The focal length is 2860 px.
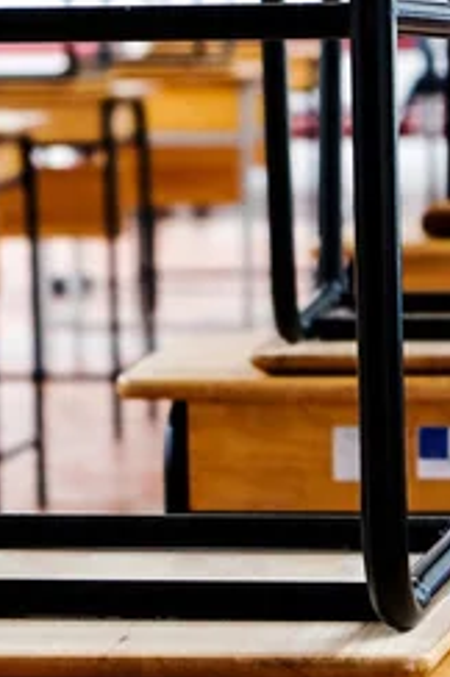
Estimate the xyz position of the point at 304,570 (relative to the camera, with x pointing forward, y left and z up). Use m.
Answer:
(1.75, -0.05, -0.14)

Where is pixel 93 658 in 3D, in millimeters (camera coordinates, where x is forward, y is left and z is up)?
(1565, 72, -176)

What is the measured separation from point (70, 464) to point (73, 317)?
2672mm

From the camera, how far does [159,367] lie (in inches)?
109

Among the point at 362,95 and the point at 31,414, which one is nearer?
the point at 362,95

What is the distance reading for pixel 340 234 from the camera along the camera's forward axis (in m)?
2.99

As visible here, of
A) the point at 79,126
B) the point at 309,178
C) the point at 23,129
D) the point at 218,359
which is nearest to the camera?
the point at 218,359

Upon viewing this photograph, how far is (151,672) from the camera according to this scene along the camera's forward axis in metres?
1.56

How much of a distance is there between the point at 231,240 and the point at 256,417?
32.9 feet

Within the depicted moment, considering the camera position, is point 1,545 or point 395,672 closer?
point 395,672

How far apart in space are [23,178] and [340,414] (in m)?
4.09

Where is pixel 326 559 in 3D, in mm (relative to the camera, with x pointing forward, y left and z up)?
(1786, -63, -138)

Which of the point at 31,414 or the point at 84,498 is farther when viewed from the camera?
the point at 31,414

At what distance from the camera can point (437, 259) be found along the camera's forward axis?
3.61 m

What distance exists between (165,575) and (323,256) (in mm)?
1298

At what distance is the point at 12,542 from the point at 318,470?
2.86ft

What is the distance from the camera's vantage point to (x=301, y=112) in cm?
1102

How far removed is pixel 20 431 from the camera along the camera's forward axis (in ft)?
24.8

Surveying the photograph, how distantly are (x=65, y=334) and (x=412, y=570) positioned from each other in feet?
26.4

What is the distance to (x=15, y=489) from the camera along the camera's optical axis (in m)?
6.76

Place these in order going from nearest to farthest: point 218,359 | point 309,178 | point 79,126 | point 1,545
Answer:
point 1,545, point 218,359, point 79,126, point 309,178

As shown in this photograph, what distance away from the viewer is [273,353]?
2.72 metres

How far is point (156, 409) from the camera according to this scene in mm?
8014
